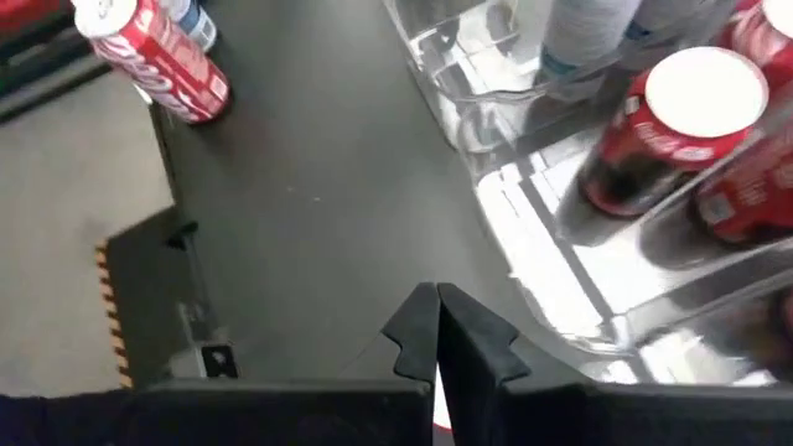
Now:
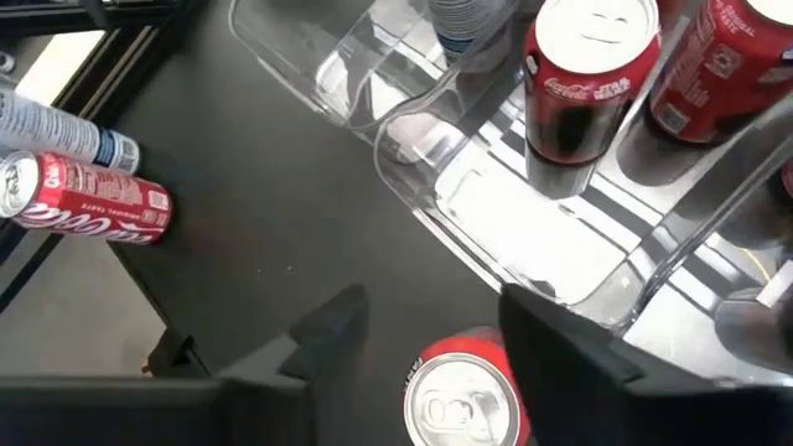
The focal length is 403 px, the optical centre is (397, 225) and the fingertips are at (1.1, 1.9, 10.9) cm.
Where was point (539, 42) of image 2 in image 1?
[647, 89]
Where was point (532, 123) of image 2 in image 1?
[595, 159]
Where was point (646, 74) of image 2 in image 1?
[722, 156]
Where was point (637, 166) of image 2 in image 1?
[654, 245]
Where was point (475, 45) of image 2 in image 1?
[577, 72]
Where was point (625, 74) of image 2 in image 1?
[712, 145]
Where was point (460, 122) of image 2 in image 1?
[522, 137]
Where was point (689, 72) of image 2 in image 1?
[755, 172]
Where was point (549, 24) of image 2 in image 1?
[664, 76]
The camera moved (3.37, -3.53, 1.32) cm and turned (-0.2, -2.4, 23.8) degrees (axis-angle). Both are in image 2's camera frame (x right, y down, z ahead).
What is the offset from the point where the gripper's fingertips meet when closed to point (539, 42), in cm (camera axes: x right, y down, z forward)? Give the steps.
Match in image 1: (647, 89)
Lens distortion: small
Corrected for the turn = (647, 89) rotated by (0.2, 2.4, -23.8) degrees = (592, -11)
Disparity in x = 592 - 539 = 53 px
Pixels from centre = 592 - 397 = 195 px
Depth = (focal length · move right - pixels from centre · move ahead) / disparity = (403 · 3.37 - 195 · 1.32) / 53 = (1358.11 - 257.4) / 53 = 1100.71 / 53 = 20.8 cm
Right of the camera = (x - centre x) · depth / focal length = (539 - 397) · 20.8 / 403 = 7.3 cm
Down from the camera = (y - centre y) · depth / focal length = (42 - 225) · 20.8 / 403 = -9.4 cm
Offset = (right, down, depth) - fingertips = (7.3, -9.4, 20.8) - (1.1, 1.9, 10.9) = (6.2, -11.3, 9.9) cm
If I closed now, would that point be between the fingertips? no
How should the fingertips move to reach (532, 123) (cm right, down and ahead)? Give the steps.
Match in image 1: (595, 159)
Lens distortion: small
Corrected for the turn = (595, 159) rotated by (0.2, 2.4, -23.8) degrees = (571, 77)
Disparity in y = 77 - 123 = -46 px
Pixels from centre = 77 - 225 = -148 px
Depth = (focal length · move down - pixels from centre · move ahead) / disparity = (403 · (-3.53) - (-148) · 1.32) / (-46) = (-1422.59 - (-195.36)) / (-46) = -1227.23 / (-46) = 26.7 cm
Right of the camera = (x - centre x) · depth / focal length = (532 - 397) · 26.7 / 403 = 8.9 cm
Down from the camera = (y - centre y) · depth / focal length = (123 - 225) · 26.7 / 403 = -6.8 cm
Offset = (right, down, depth) - fingertips = (8.9, -6.8, 26.7) - (1.1, 1.9, 10.9) = (7.8, -8.7, 15.8) cm
If I closed now, would that point be between the fingertips? no
